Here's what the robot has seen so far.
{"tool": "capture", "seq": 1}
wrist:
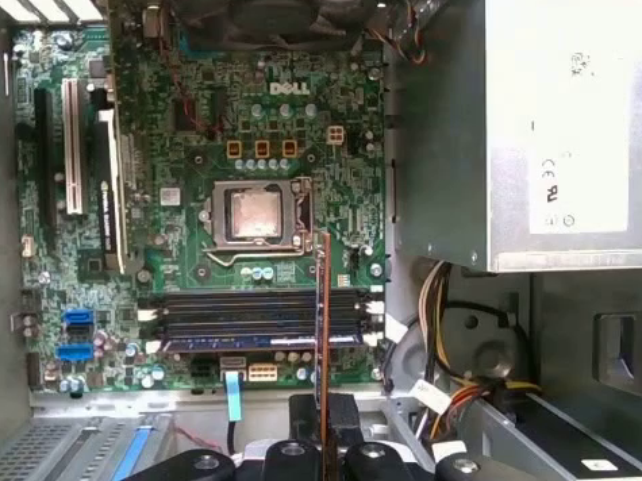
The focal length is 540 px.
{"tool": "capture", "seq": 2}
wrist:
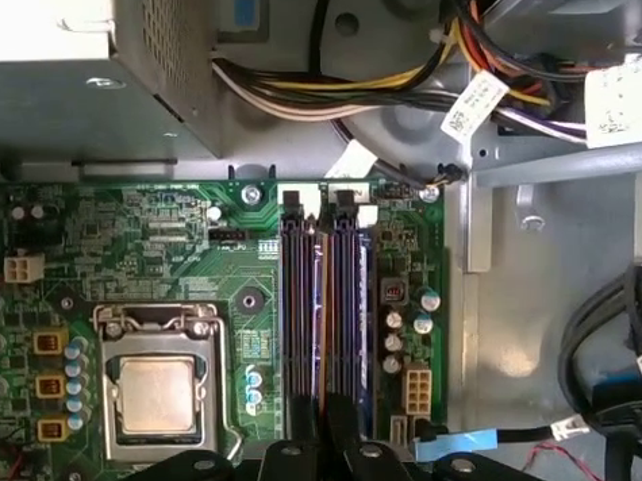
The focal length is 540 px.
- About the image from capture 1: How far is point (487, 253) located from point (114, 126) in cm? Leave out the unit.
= 19.8
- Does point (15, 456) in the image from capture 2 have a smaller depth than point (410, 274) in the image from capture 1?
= yes
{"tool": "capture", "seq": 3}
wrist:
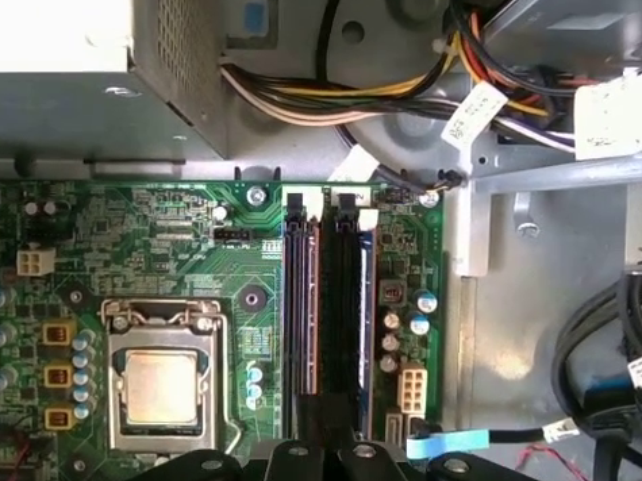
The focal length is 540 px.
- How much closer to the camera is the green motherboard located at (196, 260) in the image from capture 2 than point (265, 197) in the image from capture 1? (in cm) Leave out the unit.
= 13.9
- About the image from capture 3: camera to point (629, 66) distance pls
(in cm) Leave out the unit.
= 22.9
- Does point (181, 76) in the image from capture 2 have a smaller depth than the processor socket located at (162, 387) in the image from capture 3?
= yes
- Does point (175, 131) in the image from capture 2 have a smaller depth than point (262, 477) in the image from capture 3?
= no
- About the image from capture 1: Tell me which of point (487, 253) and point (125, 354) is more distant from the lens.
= point (125, 354)
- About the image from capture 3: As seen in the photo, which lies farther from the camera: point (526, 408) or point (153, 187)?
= point (526, 408)
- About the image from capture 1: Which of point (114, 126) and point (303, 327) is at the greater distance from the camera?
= point (303, 327)
